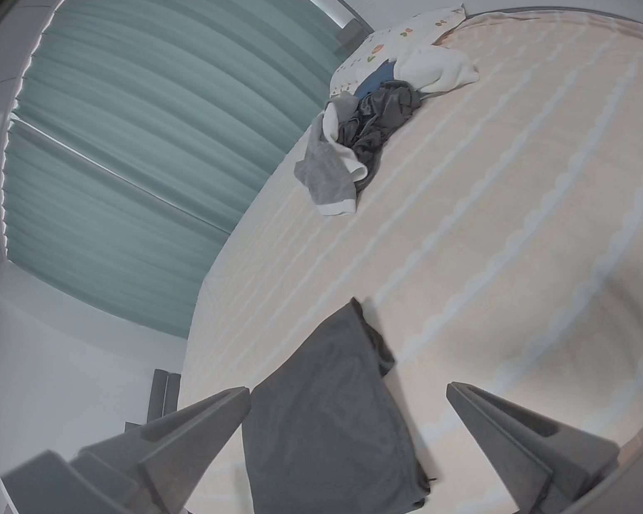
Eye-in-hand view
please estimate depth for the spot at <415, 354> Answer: 18.3 cm, roughly.
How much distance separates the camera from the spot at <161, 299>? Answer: 198.6 cm from the camera.
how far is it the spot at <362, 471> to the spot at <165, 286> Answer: Straight line: 240.3 cm.
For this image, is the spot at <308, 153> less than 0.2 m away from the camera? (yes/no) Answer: no
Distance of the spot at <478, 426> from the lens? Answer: 5.1 cm from the camera.
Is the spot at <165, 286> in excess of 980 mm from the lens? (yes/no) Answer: yes
